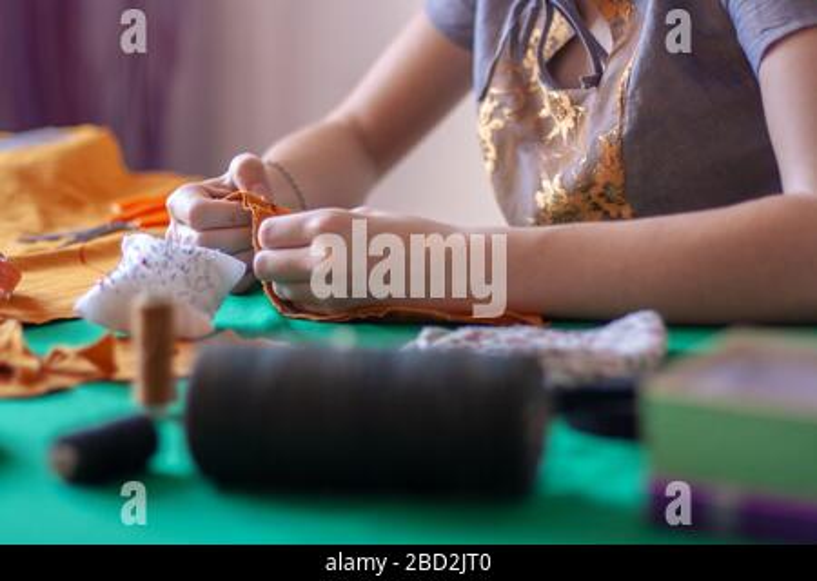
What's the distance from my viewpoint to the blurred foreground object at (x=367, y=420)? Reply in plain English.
The blurred foreground object at (x=367, y=420) sits about 0.638 metres away.
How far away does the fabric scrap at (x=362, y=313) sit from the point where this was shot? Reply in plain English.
It's about 0.864 metres away.
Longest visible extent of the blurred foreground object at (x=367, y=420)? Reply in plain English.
0.126 metres or so.
